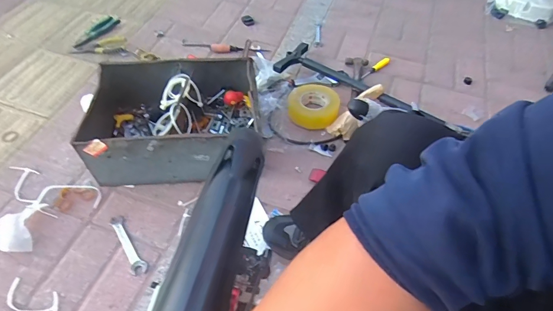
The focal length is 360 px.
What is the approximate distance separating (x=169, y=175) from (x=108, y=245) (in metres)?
0.202

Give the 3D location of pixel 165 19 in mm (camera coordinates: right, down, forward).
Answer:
(-411, -503, 1336)

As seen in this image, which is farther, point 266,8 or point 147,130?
point 266,8

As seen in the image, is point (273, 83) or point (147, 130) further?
point (273, 83)

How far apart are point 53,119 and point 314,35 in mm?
883

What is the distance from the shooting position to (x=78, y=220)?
2.742ft

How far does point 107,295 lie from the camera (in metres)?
0.737

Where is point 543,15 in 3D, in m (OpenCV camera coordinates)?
(0.967, -0.507, 1.303)

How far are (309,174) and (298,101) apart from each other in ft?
0.740

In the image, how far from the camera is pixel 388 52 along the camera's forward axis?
1.263 m

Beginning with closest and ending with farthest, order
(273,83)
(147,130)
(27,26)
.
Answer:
(147,130), (273,83), (27,26)

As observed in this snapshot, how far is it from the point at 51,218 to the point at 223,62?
0.564 metres

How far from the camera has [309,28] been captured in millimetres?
1342

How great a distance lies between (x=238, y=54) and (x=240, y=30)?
16.4 cm

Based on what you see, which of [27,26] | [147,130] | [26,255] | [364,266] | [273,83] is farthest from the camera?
[27,26]

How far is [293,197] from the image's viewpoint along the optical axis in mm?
900

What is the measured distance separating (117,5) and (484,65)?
52.04 inches

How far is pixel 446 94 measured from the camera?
114.2cm

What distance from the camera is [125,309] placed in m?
0.726

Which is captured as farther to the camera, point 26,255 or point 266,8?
point 266,8

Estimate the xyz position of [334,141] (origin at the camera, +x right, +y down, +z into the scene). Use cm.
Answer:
(16.1, -4.0, 100.7)

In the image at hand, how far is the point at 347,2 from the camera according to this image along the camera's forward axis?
4.659 ft

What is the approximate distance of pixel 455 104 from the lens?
111.3 cm
